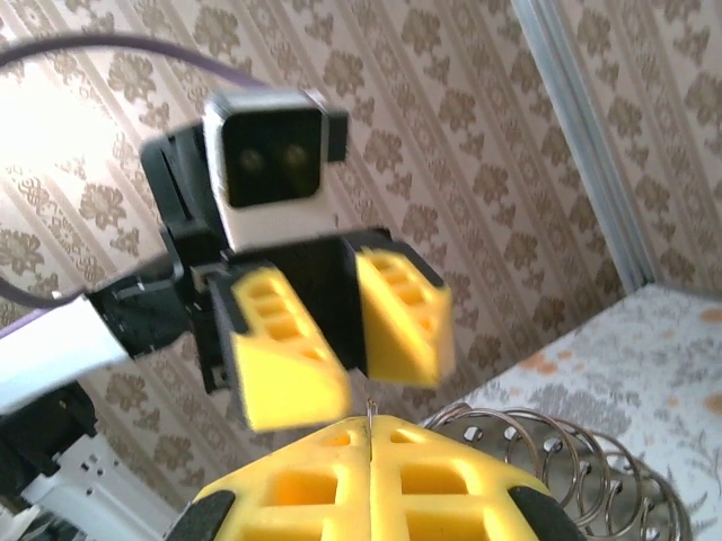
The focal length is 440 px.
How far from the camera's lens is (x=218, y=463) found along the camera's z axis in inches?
30.50

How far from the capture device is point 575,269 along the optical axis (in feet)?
2.691

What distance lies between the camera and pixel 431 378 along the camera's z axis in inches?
5.61

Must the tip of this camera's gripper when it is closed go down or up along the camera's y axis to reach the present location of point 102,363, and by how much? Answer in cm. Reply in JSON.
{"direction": "down", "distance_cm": 3.1}

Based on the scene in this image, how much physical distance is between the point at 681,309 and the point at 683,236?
0.119m

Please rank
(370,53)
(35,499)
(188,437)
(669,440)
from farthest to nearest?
(188,437) > (370,53) > (669,440) > (35,499)

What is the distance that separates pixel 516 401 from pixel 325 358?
24.79 inches

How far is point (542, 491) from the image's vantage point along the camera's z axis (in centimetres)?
6.2

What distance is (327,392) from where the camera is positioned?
0.127 meters

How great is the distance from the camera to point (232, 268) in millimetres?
186

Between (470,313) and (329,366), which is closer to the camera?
(329,366)

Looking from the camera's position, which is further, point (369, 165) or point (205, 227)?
point (369, 165)

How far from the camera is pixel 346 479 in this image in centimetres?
6.7

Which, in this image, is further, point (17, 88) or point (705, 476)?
point (17, 88)

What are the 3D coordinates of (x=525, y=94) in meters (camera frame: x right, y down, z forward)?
(0.273, -0.299, 0.743)

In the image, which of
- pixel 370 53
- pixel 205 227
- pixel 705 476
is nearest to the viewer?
pixel 205 227

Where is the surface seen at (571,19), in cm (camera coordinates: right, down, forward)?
(31.8, -38.5, 67.0)

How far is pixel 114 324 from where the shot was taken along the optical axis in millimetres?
286

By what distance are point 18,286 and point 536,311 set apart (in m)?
0.869

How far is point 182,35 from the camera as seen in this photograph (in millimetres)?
642

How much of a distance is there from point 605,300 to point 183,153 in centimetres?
83.6

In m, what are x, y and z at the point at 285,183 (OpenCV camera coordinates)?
(-0.033, -0.036, 0.184)

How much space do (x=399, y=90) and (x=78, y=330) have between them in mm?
586

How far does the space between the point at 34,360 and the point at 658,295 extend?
849 millimetres

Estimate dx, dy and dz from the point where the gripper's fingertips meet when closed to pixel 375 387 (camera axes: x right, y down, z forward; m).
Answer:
(0.018, 0.176, 0.705)

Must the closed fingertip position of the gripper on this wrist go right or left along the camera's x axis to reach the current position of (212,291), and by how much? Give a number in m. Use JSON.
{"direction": "left", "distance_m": 0.056}

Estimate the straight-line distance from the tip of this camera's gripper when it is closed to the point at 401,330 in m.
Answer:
0.067
